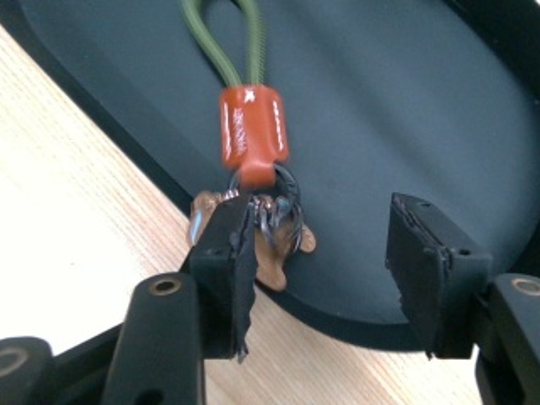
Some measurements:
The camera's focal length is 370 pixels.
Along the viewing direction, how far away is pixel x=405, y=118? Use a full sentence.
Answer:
The depth of pixel x=405, y=118 is 165 mm.
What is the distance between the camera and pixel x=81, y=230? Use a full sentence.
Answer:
Pixel x=81, y=230 sits 176 mm from the camera.
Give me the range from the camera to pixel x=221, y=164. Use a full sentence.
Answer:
The camera sees pixel x=221, y=164 at a depth of 172 mm.
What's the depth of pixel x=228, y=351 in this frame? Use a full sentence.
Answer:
The range from the camera to pixel x=228, y=351 is 77 mm.
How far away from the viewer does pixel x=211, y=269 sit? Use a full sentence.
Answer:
Relative to the camera, pixel x=211, y=269 sits at a depth of 72 mm.
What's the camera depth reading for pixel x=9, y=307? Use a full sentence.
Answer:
The distance from the camera to pixel x=9, y=307 is 177 mm.
